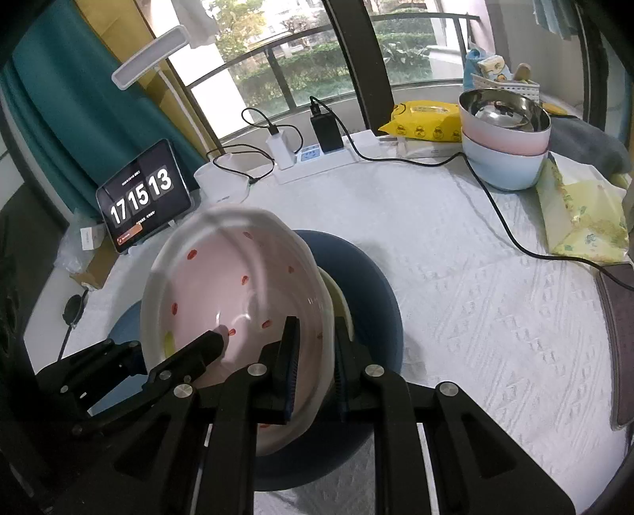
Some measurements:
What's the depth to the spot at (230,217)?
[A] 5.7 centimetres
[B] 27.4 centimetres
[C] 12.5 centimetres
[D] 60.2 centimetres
C
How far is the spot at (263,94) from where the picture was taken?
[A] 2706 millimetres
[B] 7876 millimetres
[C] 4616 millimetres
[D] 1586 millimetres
D
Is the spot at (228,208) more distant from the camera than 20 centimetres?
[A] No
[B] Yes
A
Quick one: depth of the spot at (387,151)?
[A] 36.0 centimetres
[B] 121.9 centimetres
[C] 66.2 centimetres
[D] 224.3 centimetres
A
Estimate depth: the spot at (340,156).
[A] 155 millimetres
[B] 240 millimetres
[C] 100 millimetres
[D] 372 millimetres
D
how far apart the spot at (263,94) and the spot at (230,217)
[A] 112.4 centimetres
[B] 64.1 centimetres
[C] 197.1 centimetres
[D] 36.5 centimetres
C
